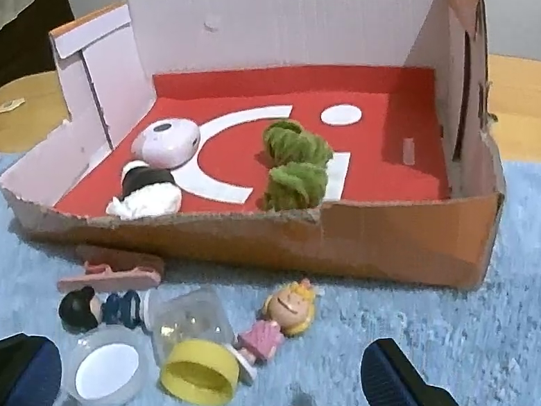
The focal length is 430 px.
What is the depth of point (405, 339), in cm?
16.5
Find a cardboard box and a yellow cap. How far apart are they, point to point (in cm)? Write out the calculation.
Cardboard box: pixel (398, 20), depth ~ 27.8 cm
Yellow cap: pixel (202, 371), depth ~ 16.0 cm
Difference in the image plane ~ 26.1 cm
Depth difference = 27.8 - 16.0 = 11.8 cm
Distance = sqrt(difference in the image plane**2 + depth difference**2) = sqrt(26.1**2 + 11.8**2) = 28.6 cm
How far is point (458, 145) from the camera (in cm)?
24.1
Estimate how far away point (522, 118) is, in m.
0.278
